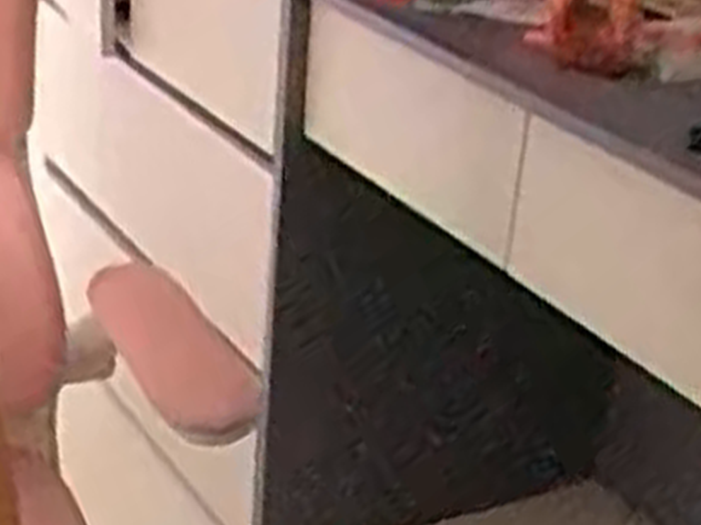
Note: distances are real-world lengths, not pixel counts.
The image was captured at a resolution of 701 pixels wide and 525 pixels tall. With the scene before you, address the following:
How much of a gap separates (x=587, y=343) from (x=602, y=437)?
0.293 ft

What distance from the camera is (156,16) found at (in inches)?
64.43

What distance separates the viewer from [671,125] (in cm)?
107.7

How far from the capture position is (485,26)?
1.369 m

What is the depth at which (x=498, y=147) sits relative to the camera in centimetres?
125.4

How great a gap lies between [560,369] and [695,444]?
175mm

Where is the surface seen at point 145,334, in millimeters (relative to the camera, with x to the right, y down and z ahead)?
(-145, 52, 958)

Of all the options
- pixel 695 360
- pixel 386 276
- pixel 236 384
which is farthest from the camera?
pixel 386 276

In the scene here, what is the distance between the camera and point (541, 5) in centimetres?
145.3

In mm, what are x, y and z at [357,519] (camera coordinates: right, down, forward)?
(8, 303, 1583)

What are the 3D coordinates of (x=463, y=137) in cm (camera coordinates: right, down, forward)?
(10.8, -12.0, 130.7)

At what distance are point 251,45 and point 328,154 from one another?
0.538 ft

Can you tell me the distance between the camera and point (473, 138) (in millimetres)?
1288

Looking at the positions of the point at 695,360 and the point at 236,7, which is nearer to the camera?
the point at 695,360

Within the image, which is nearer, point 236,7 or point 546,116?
point 546,116

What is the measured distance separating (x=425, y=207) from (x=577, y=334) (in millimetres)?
237

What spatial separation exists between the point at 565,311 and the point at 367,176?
32.7 cm

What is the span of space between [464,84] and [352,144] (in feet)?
0.649

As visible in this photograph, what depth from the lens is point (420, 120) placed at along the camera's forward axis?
4.468 ft

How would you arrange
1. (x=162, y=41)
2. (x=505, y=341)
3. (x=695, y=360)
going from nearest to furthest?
(x=695, y=360) → (x=505, y=341) → (x=162, y=41)

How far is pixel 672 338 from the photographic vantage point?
1.073 m

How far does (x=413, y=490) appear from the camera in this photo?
1501mm

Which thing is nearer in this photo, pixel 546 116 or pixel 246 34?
pixel 546 116
